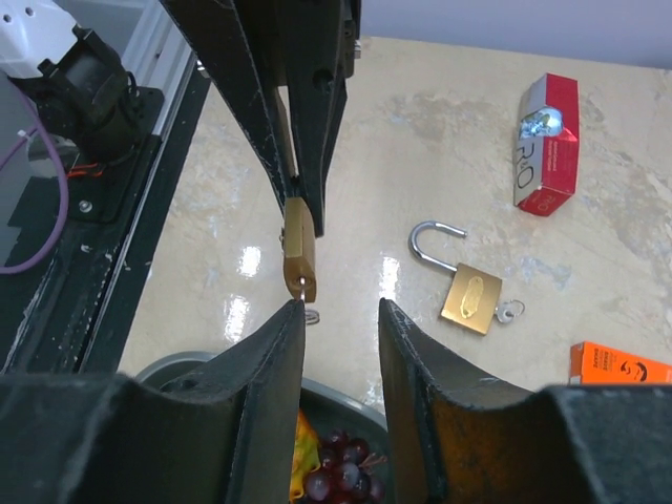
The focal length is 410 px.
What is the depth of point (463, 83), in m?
0.57
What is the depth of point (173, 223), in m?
0.47
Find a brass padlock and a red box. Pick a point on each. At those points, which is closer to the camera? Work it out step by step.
Brass padlock: pixel (473, 303), depth ≈ 42.7 cm
Red box: pixel (547, 151), depth ≈ 47.5 cm
Comparison: 42.7 < 47.5
Closer: brass padlock
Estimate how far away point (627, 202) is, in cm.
50.2
